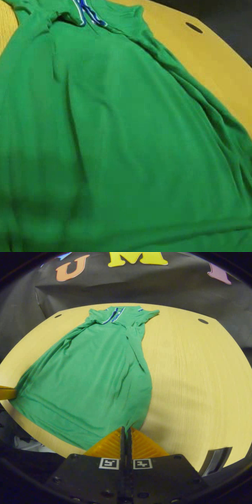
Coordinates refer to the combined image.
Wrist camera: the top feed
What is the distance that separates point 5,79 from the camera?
7.16 inches

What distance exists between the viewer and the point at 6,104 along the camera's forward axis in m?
0.17

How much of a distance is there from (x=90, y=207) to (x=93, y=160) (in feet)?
0.13

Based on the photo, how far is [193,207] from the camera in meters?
0.20

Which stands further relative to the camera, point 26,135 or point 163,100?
point 163,100

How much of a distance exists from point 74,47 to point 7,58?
80 mm

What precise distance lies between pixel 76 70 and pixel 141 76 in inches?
3.18

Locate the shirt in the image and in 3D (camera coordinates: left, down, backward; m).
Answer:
[109, 149], at (0.013, 0.020, -0.185)

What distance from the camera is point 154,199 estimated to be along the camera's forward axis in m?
0.18

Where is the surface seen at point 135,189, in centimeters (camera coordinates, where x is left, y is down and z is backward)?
(-0.9, 5.1, -17.8)

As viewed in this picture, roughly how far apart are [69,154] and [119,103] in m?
0.08

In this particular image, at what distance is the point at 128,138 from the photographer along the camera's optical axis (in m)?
0.20

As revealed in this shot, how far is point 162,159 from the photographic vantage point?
0.21 metres

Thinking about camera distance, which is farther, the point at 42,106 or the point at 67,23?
the point at 67,23

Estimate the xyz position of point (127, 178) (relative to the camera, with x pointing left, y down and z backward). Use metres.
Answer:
(-0.002, 0.043, -0.180)

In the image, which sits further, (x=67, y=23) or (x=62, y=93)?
(x=67, y=23)

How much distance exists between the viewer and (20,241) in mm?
114

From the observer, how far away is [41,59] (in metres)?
0.22
